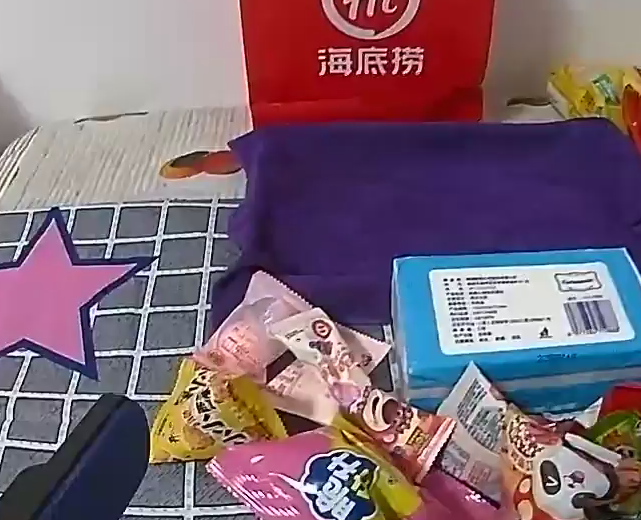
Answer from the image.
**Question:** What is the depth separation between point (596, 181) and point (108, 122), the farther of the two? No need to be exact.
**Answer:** approx. 14 centimetres

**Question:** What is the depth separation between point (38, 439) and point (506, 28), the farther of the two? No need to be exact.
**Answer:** approx. 29 centimetres

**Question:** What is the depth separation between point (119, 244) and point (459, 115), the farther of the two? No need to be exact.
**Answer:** approx. 9 centimetres

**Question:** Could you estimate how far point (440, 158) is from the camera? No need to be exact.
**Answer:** approx. 54 centimetres

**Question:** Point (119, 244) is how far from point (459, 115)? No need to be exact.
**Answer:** approx. 33 centimetres

